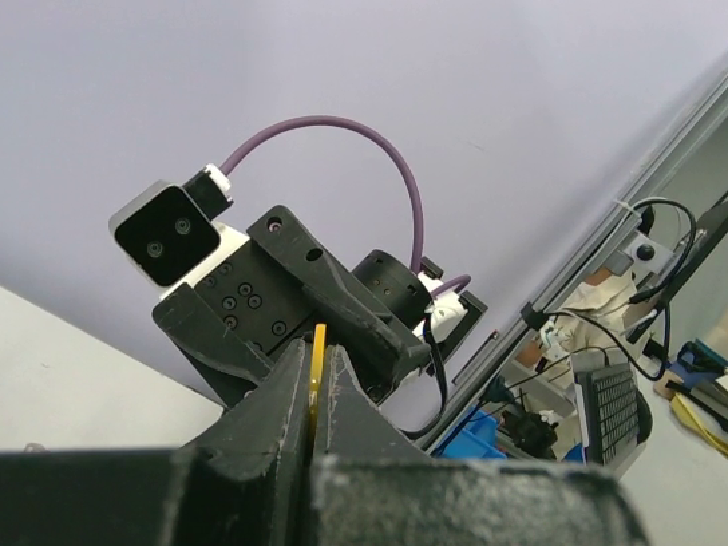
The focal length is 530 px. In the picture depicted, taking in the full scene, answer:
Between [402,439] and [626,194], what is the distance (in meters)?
0.76

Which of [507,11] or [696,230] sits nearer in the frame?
[696,230]

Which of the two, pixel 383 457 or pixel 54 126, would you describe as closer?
pixel 383 457

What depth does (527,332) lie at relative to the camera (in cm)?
79.5

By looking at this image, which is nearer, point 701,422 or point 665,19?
point 665,19

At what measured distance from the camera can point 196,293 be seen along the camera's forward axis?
236 millimetres

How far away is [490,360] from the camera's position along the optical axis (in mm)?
816

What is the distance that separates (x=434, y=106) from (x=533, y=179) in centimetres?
17.3

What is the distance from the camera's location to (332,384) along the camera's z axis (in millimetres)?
106

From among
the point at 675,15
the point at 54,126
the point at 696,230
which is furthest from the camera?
the point at 54,126

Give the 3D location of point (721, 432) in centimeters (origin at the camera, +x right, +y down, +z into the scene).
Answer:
(151.1, 67.6, 225.3)

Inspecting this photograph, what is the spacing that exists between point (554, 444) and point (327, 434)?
1.57 m

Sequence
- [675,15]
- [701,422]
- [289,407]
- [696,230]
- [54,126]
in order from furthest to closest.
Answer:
[701,422] > [54,126] > [675,15] > [696,230] > [289,407]

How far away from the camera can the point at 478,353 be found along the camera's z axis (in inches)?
32.66

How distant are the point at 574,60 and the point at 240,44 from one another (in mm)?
439

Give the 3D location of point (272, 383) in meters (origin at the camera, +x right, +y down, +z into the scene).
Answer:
(-0.019, 0.023, 0.108)

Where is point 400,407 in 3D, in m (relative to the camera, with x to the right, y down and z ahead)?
(0.061, 0.225, 0.876)

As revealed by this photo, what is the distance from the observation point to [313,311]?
0.770 feet

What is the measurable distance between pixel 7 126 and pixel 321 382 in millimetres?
833

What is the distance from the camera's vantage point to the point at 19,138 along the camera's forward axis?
737 millimetres

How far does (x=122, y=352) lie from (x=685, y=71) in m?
0.91

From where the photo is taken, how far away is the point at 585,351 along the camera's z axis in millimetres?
735

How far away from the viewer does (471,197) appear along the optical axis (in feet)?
2.50
